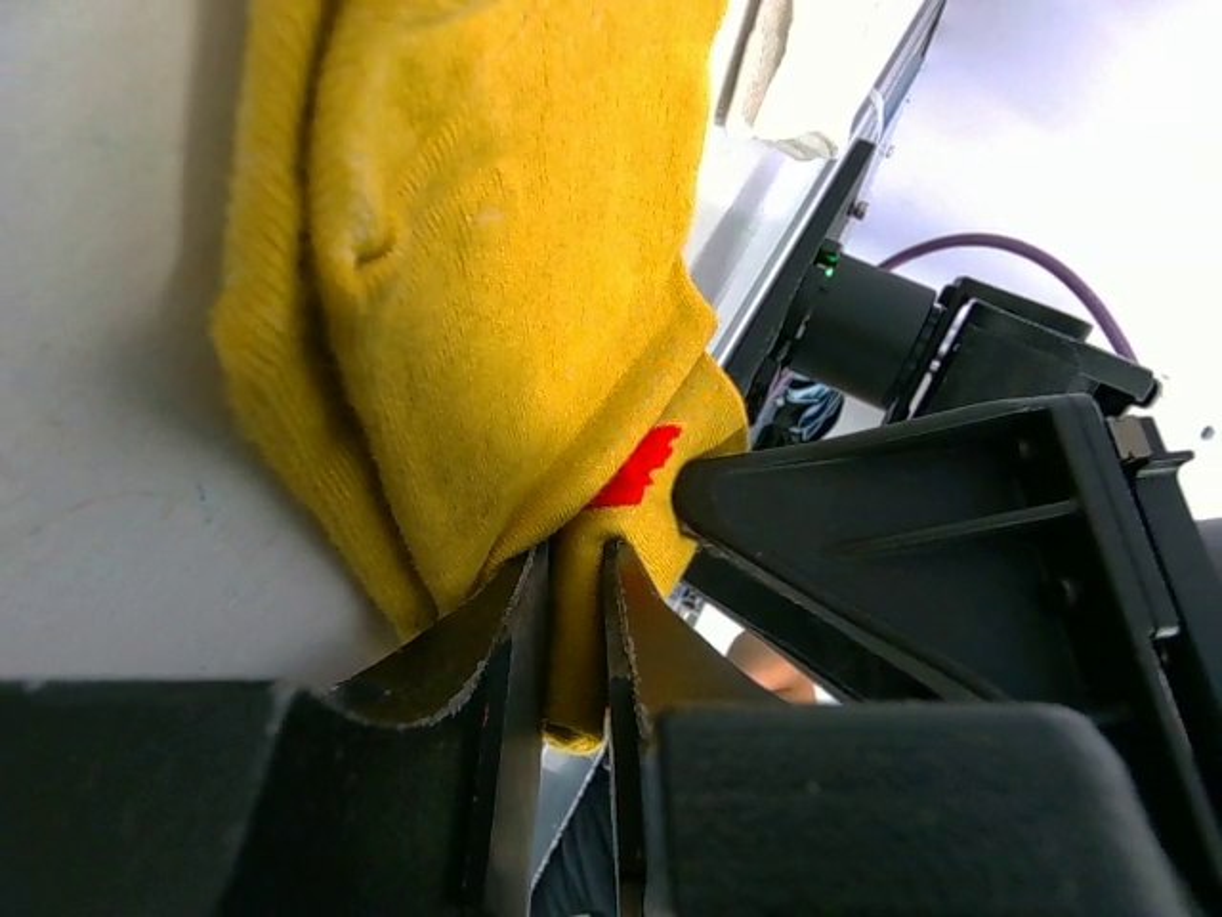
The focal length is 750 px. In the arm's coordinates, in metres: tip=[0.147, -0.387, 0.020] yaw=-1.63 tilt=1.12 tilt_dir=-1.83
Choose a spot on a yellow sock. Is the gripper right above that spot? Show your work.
Yellow sock: pixel (461, 319)
Where the gripper would land: (578, 552)
Gap right in the image ≈ -0.005 m
Gap up in the image ≈ 0.071 m
Image right, in the arm's axes = (cos(yaw), sin(yaw)) = (cos(-1.63), sin(-1.63)) = (-0.059, -0.998)
Image up, in the arm's axes = (-sin(yaw), cos(yaw)) = (0.998, -0.059)
Move = gap right × image right + gap up × image up = -0.005 × (-0.059, -0.998) + 0.071 × (0.998, -0.059) = (0.071, 0.001) m
New position = tip + move = (0.147, -0.387) + (0.071, 0.001) = (0.218, -0.386) m
Distance to move = √(0.071² + 0.001²) = 0.071 m
Lined up (within 0.02 m)? 0.071 ≥ 0.02, so no
